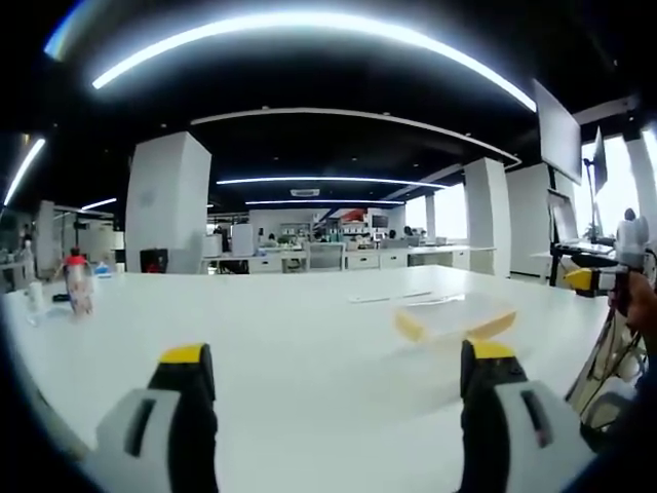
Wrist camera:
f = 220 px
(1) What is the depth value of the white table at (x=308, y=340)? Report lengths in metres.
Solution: It's 0.374 metres away.
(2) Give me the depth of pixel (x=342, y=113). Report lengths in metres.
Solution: That's 2.601 metres.
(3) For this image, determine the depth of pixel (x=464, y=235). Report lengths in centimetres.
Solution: The camera is 528.3 centimetres from pixel (x=464, y=235).
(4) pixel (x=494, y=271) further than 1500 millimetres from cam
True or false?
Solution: true
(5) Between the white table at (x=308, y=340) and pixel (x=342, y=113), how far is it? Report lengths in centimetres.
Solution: About 300.3 centimetres.
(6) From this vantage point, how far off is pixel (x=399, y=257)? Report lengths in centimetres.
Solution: It's 266.8 centimetres away.
